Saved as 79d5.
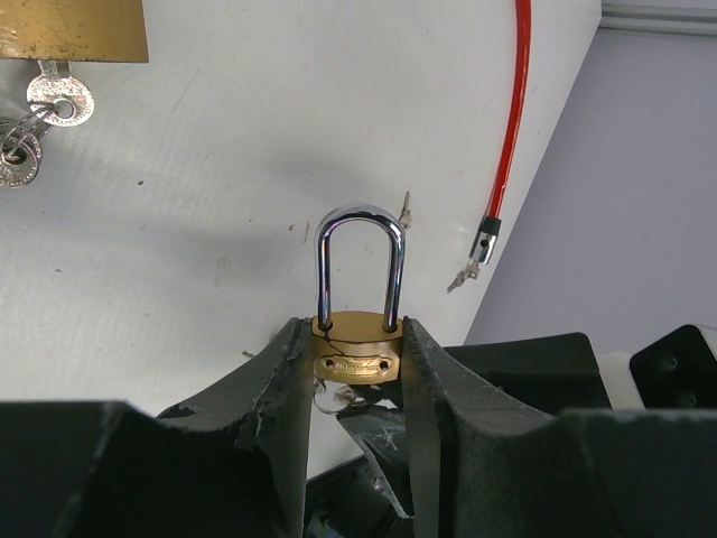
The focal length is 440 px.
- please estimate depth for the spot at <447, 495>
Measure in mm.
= 70
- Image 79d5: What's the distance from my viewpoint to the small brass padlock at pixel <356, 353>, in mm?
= 131
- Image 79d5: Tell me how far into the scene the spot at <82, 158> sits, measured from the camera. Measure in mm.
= 168
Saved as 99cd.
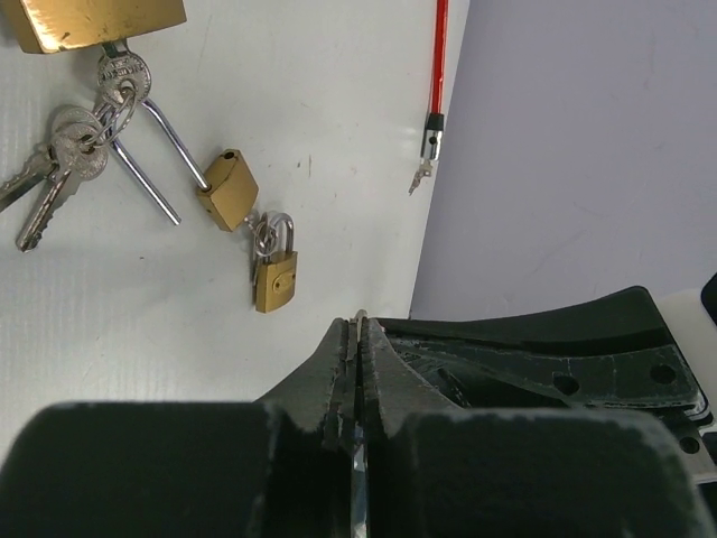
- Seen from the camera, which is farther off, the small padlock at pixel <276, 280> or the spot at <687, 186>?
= spot at <687, 186>
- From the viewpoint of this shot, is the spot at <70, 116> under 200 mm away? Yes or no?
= yes
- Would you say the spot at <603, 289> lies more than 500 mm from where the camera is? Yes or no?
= yes
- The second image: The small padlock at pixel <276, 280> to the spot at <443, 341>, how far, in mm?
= 127
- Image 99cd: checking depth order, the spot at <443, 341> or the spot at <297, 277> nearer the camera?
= spot at <443, 341>
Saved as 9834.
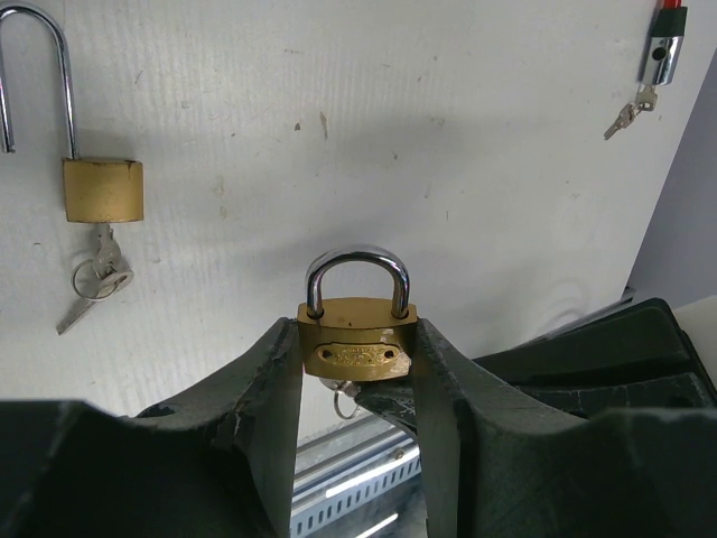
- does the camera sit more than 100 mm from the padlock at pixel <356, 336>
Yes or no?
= yes
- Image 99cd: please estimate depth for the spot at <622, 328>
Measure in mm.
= 173
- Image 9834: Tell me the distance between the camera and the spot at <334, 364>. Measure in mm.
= 139
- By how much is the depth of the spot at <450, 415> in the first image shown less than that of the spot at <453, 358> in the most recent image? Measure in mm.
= 34
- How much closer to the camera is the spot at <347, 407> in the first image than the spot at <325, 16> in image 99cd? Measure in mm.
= 108
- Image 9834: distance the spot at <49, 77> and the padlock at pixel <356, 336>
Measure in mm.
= 156
